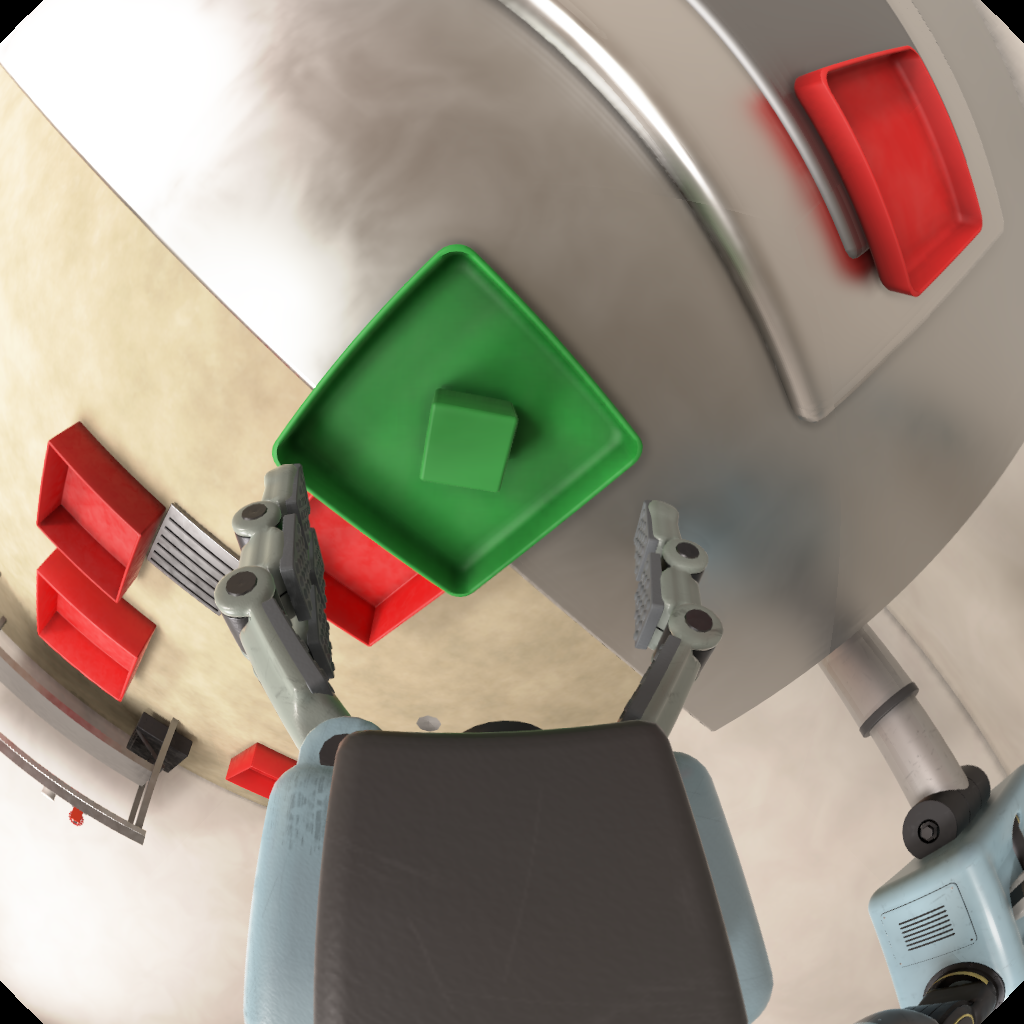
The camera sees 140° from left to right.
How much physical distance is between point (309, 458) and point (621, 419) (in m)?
0.154

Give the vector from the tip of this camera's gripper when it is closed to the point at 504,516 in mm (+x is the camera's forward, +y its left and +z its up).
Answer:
(83, -8, 0)

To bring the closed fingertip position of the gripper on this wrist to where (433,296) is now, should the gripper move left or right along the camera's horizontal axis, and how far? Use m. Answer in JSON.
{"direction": "left", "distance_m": 0.022}

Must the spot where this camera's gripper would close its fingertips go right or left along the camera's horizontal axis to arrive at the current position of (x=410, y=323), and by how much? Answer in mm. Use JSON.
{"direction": "left", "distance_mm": 33}

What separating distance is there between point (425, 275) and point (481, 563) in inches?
6.01

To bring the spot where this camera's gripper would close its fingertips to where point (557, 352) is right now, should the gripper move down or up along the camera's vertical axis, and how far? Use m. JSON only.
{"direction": "up", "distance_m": 0.075}

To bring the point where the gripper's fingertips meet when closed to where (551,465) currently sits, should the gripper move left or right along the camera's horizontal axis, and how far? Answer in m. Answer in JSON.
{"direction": "right", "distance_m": 0.033}

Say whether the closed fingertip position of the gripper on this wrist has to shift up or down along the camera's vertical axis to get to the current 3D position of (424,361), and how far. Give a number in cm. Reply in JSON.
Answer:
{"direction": "up", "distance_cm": 7.1}

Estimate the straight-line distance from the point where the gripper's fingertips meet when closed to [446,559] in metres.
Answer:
0.100

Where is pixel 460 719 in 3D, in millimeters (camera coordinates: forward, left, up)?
(1917, 259, -1043)

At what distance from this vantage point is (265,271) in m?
0.148

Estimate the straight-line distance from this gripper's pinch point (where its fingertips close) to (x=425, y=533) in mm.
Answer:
91

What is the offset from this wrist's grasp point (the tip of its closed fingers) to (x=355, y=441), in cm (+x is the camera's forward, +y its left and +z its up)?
(5.1, 6.6, 3.8)

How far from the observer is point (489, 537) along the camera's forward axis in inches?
9.24

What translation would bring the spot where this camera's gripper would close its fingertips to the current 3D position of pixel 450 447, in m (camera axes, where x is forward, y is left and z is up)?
(0.030, 0.014, 0.030)

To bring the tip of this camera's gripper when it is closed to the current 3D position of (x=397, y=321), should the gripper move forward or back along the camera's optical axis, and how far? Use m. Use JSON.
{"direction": "forward", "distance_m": 0.023}

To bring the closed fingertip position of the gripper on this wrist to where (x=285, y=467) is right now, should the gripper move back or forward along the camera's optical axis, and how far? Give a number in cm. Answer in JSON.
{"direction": "back", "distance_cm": 2.4}

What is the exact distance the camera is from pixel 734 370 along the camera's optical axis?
19.8 cm

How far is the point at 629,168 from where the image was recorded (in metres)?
0.141

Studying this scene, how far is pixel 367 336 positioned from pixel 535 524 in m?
0.125
